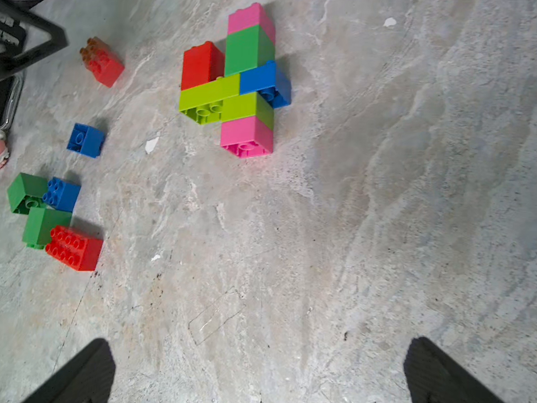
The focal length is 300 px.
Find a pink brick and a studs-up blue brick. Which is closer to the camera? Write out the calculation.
Pink brick: pixel (251, 16), depth ≈ 26.4 cm
Studs-up blue brick: pixel (263, 80), depth ≈ 24.0 cm
Depths: 24.0 < 26.4
Closer to the camera: studs-up blue brick
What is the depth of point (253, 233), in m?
0.25
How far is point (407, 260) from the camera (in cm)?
19.2
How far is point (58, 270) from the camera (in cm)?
34.6
